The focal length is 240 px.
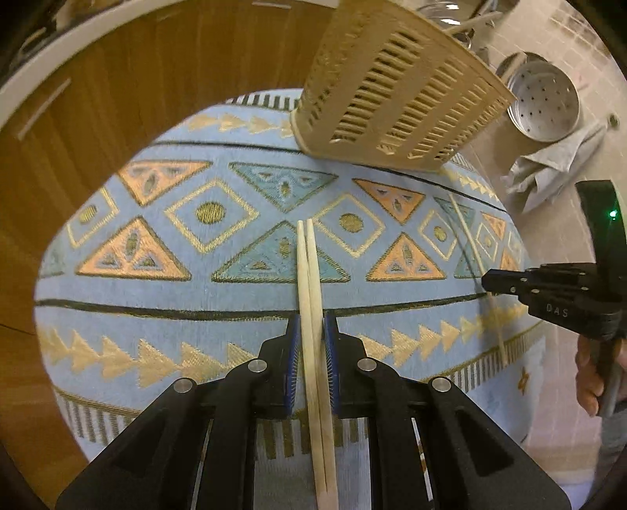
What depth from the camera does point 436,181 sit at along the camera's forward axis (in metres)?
0.251

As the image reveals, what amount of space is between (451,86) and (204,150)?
0.200 meters

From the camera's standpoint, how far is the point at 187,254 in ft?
0.437

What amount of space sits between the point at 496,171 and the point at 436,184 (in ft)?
1.870

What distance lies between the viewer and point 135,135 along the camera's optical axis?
1.524 ft

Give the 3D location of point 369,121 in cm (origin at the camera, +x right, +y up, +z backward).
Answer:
(4.3, 10.9, -16.5)

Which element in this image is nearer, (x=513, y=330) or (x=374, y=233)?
(x=374, y=233)

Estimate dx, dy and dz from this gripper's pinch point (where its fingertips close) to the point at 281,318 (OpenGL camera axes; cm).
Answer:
(-1.9, 0.0, -0.9)

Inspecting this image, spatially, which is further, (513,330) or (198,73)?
(198,73)

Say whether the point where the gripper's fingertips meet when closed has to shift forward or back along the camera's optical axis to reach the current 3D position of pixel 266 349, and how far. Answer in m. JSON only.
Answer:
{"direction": "back", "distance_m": 0.040}

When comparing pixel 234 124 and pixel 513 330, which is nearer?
pixel 234 124

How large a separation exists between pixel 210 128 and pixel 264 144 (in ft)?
0.171

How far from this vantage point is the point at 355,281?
16.5 cm

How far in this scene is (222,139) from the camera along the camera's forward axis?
6.75 inches

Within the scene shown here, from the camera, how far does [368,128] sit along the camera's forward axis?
0.564ft

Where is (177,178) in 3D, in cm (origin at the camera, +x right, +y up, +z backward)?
(-9.9, 5.9, -14.7)

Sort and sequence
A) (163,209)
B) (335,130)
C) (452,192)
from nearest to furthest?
(163,209)
(335,130)
(452,192)

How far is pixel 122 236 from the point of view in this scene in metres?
0.120

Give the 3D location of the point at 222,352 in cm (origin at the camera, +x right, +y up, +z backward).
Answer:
(-5.1, -5.2, -12.1)

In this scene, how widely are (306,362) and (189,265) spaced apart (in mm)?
89

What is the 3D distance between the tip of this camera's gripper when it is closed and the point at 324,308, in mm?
21

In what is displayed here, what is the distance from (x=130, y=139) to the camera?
1.462 feet

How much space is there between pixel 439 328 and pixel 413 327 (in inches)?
1.20

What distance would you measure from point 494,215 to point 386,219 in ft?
0.772

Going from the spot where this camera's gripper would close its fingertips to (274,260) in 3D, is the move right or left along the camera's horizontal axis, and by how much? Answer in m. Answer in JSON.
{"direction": "left", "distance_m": 0.025}

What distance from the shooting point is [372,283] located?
0.554ft

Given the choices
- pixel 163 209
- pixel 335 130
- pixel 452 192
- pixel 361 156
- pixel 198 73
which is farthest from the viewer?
pixel 198 73
